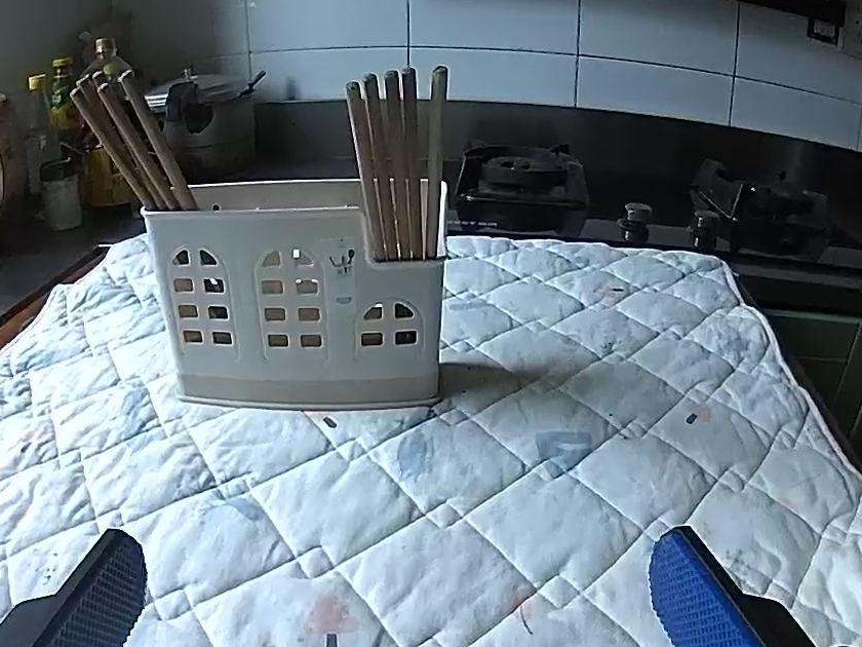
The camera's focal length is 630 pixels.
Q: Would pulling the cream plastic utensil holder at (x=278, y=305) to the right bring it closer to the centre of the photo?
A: Yes
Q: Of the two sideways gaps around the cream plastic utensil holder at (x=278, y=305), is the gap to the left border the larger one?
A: No
